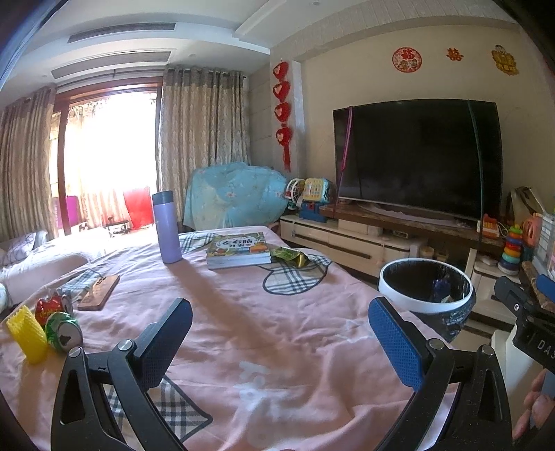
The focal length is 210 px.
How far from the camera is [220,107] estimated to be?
223.0cm

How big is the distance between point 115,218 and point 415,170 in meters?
3.568

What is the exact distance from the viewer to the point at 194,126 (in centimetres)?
210.7

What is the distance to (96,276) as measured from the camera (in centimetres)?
45.4

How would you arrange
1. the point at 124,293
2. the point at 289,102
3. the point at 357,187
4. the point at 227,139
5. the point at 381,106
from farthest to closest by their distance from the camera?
the point at 227,139
the point at 289,102
the point at 357,187
the point at 381,106
the point at 124,293

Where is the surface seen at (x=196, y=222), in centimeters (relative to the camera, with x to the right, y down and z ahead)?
(-81.0, -15.0, 202.4)

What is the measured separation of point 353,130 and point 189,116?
179.5cm

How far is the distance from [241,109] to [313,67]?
1.167m

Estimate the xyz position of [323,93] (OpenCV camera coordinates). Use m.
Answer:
(0.380, -1.260, 1.577)

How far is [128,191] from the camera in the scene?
249.5 centimetres

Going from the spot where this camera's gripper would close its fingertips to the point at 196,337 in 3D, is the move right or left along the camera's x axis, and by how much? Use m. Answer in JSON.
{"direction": "left", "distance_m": 0.122}

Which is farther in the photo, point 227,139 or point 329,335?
point 227,139

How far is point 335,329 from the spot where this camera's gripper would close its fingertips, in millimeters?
175

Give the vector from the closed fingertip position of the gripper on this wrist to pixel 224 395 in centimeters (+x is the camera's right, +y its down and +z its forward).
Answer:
(-6.1, 14.0, 5.9)

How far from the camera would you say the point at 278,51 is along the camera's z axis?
168.0cm

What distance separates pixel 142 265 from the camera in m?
0.538

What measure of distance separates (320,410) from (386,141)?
1.450 meters

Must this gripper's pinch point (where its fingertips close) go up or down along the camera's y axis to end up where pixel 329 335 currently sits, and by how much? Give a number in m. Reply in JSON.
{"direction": "down", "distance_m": 0.090}

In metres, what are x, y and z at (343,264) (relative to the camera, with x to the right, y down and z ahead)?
(0.405, 0.173, 1.336)

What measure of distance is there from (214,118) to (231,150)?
463 millimetres

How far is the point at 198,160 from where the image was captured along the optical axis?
2.213 m

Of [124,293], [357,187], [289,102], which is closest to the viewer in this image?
[124,293]

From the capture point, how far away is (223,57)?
1.710 meters

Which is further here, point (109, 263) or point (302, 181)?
point (302, 181)

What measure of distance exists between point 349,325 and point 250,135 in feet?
9.008

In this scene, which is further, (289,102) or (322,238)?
(289,102)

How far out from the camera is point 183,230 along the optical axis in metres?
2.171
